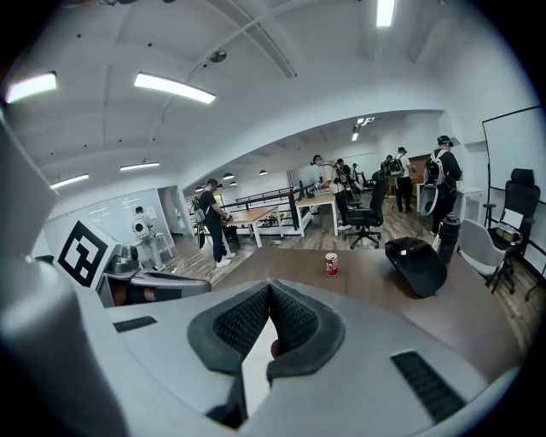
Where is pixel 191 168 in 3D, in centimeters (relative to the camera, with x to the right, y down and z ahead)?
(-279.0, -163.6, 393.6)

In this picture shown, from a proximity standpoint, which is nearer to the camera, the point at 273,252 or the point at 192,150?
the point at 273,252

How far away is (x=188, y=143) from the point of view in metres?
3.641

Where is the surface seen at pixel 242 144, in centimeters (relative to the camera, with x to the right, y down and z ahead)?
(-68.5, -169.3, 281.7)

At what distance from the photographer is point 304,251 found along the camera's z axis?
76.5 centimetres

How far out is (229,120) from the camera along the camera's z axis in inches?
107.72

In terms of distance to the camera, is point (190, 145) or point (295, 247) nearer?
point (295, 247)

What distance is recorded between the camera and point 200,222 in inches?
81.77

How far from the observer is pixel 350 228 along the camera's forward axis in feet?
8.192

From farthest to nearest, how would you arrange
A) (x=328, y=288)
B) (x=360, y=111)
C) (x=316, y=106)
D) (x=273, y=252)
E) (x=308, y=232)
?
(x=308, y=232) → (x=316, y=106) → (x=360, y=111) → (x=273, y=252) → (x=328, y=288)

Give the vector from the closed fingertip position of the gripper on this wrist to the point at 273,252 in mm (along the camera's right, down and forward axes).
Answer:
(21, 196, 740)

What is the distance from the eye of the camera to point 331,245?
210.6 cm

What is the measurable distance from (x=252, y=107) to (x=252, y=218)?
8.276 feet

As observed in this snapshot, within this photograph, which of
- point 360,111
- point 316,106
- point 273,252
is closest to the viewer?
point 273,252

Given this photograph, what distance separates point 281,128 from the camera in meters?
2.313

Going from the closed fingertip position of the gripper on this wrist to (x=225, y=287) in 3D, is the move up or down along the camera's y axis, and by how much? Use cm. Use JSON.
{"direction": "down", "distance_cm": 31.1}

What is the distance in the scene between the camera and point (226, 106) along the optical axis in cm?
261.7

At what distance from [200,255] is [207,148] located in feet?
9.870

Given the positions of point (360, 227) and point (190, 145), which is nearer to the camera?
point (360, 227)

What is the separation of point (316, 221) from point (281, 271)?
3.073m

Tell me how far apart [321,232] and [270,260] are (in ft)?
7.409

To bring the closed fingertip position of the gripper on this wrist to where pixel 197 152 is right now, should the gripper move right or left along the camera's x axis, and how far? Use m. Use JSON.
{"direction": "left", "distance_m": 2.364}

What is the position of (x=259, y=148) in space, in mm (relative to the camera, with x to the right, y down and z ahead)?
(-263, -1515, 2736)

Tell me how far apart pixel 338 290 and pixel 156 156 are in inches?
236.37

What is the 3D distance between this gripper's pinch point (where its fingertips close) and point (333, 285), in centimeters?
48.4

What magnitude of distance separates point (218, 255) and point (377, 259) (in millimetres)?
2401

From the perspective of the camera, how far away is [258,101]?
90.29 inches
